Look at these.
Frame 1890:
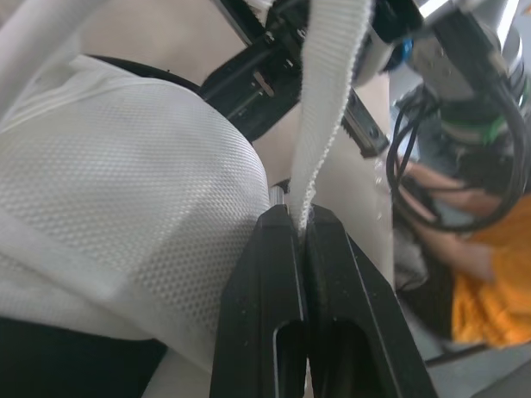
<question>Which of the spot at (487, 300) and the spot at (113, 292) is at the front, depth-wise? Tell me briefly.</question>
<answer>The spot at (113, 292) is nearer the lens.</answer>
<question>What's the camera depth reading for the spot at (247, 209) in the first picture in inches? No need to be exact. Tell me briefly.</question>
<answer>Depth: 4 inches.</answer>
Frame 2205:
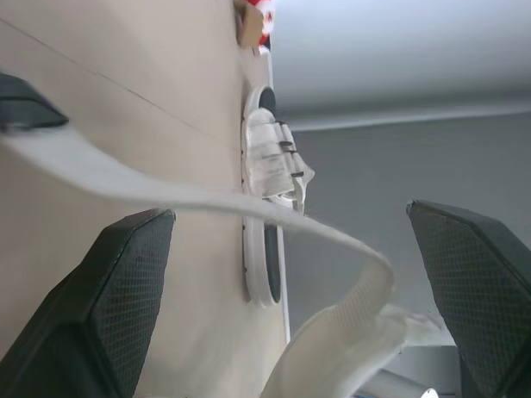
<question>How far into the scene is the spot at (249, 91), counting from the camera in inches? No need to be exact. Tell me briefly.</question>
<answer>About 18 inches from the camera.</answer>
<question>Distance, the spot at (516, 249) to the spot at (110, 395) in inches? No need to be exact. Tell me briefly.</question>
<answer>Estimated: 3 inches.</answer>
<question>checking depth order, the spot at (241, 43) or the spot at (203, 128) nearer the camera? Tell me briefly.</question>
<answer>Looks like the spot at (203, 128).</answer>
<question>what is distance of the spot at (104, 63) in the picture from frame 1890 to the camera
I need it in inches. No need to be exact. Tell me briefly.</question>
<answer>Close to 4 inches.</answer>
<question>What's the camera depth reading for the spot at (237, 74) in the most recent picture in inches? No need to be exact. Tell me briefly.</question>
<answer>Roughly 16 inches from the viewpoint.</answer>
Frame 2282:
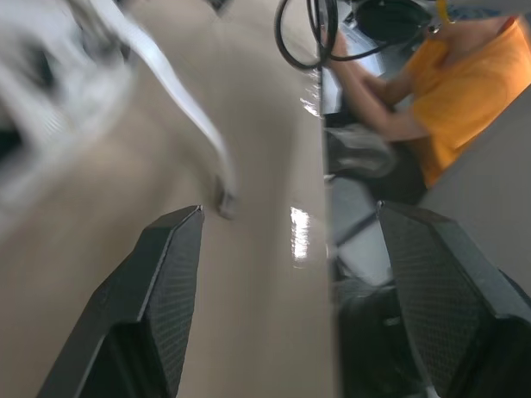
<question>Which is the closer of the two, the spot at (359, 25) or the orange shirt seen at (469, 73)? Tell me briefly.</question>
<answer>The spot at (359, 25) sits closer.</answer>
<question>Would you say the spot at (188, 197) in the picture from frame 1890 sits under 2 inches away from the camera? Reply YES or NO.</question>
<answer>NO</answer>
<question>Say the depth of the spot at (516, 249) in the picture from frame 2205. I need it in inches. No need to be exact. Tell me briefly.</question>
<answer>Roughly 3 inches.</answer>
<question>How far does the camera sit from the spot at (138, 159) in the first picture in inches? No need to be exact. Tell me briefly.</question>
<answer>I'd say 3 inches.</answer>
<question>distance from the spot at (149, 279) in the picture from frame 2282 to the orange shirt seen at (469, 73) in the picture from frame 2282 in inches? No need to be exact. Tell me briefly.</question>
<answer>Just about 39 inches.</answer>
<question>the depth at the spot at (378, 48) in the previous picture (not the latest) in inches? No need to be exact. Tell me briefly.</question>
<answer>It's 35 inches away.</answer>
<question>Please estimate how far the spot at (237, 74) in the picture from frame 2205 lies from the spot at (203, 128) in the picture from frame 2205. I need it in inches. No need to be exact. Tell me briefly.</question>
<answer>approx 7 inches</answer>
